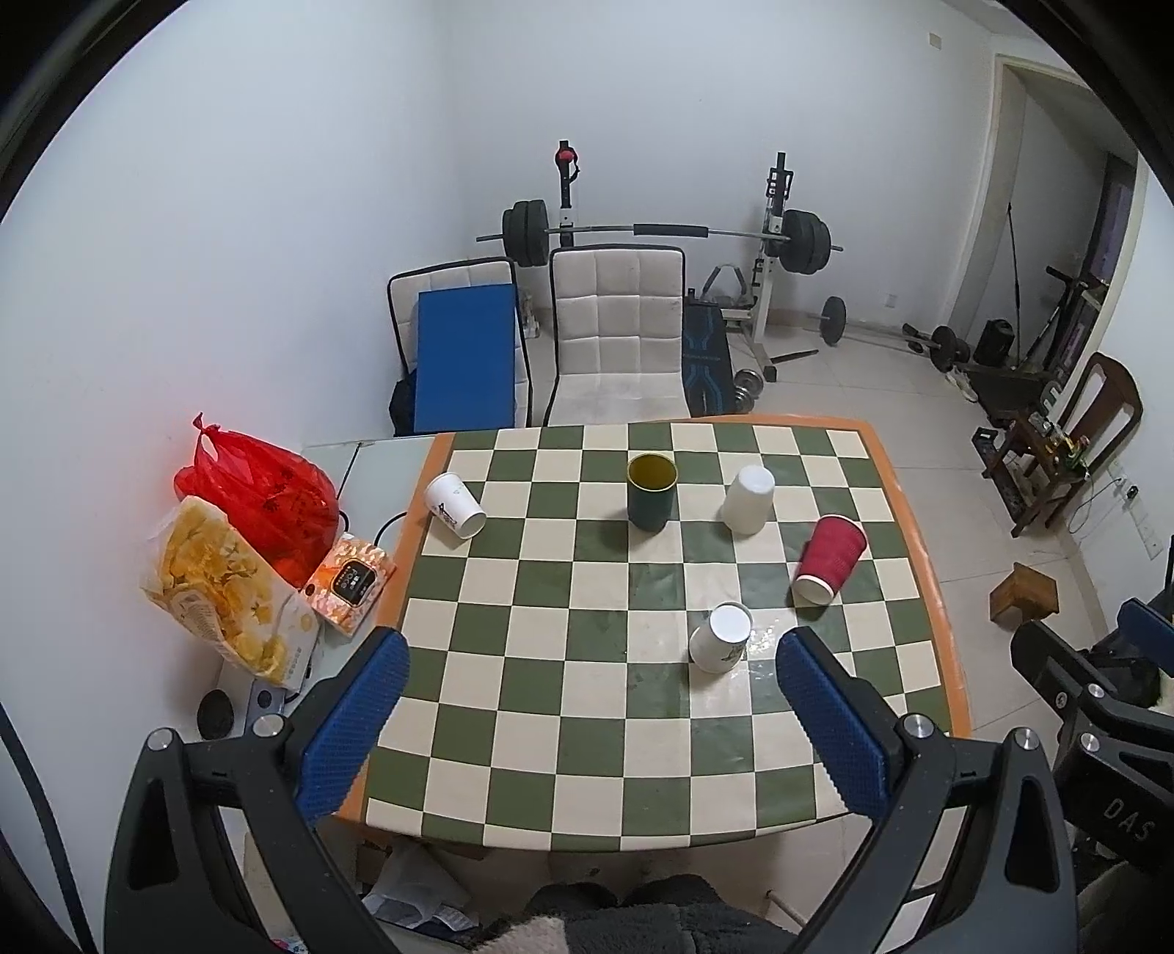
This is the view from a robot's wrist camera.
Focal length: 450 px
> A gripper sweeps horizontally across the image from the right edge to the left edge. Which does it pass first, the dark green cup at (650, 472) or the plain white cup at (446, 494)?
the dark green cup
> Treated as a south-up map, would the printed white cup at (719, 641) lie to the south of the dark green cup at (650, 472)?
no
> If a horizontal line sweeps up the photo from its bottom edge, which would it touch first, the printed white cup at (719, 641) or the plain white cup at (446, 494)?
the printed white cup
> Put a dot at the midpoint of the printed white cup at (719, 641) and the plain white cup at (446, 494): is the plain white cup at (446, 494) to the dot's right or left?
left
> Cropping away the half of the image without the part of the red bag at (283, 505), which half would be kept, left or right?
left
> Would the dark green cup at (650, 472) have to shift left in the image to move horizontally toward the red cup at (833, 551)?
no
